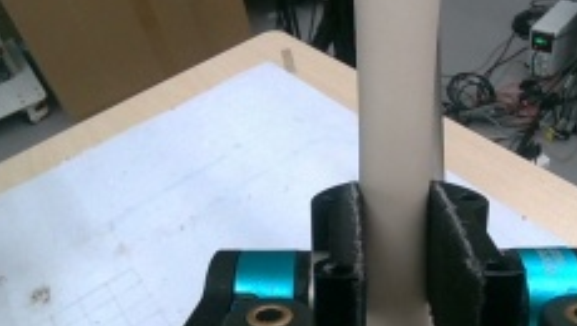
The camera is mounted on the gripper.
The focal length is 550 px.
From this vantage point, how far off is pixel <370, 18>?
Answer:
It's roughly 96 mm from the lens.
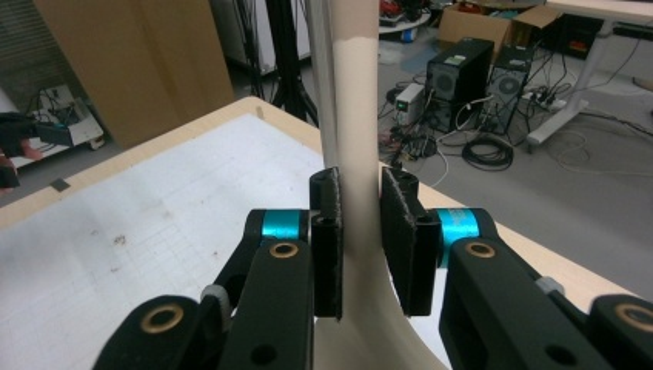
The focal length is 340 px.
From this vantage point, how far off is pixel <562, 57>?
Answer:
It's roughly 2236 mm from the lens.
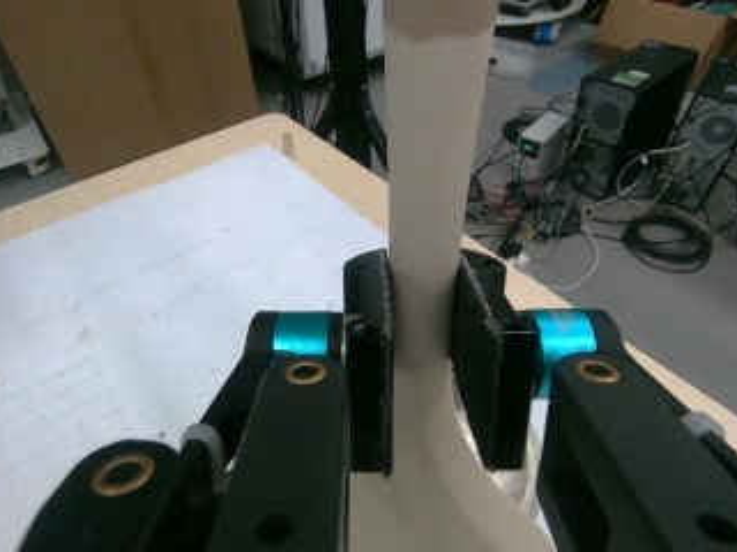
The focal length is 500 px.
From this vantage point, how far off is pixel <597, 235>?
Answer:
It's roughly 1452 mm from the lens.
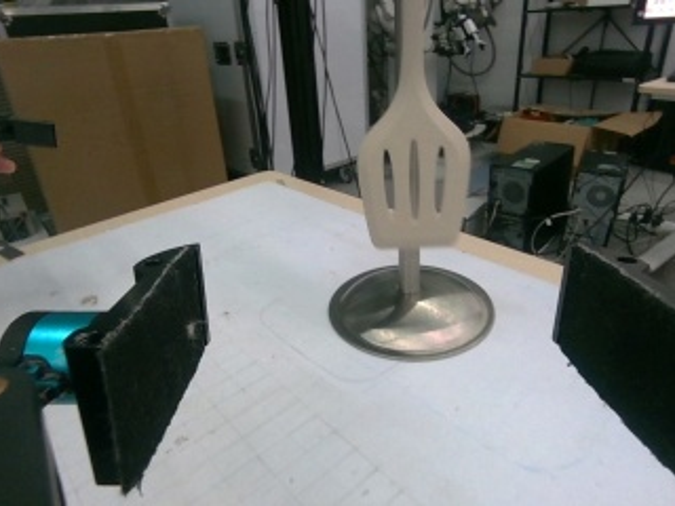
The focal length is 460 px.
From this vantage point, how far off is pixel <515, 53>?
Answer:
It's roughly 3201 mm from the lens.
